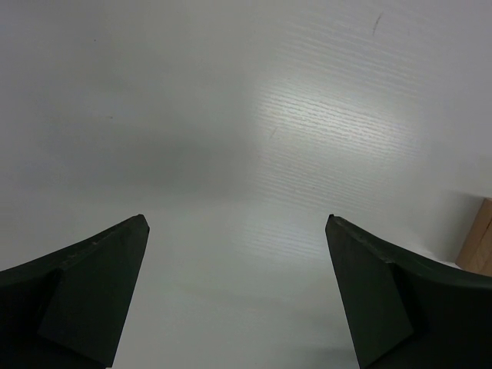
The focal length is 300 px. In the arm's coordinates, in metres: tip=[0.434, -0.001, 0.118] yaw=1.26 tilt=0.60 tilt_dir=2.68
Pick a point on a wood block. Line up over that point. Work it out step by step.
Wood block: pixel (473, 259)
Going straight down, the gripper lands at: (226, 172)
Offset right in the image ≈ 0.235 m
Offset up in the image ≈ -0.090 m
Image right, in the arm's axes = (cos(yaw), sin(yaw)) = (cos(1.26), sin(1.26)) = (0.306, 0.952)
Image up, in the arm's axes = (-sin(yaw), cos(yaw)) = (-0.952, 0.306)
Move = offset right · image right + offset up · image up = 0.235 · (0.306, 0.952) + (-0.090) · (-0.952, 0.306) = (0.158, 0.196) m
Goal = tip + move = (0.434, -0.001) + (0.158, 0.196) = (0.592, 0.195) m
Distance to move = √(0.158² + 0.196²) = 0.252 m
Lined up already (within 0.02 m)? 0.252 ≥ 0.02, so no
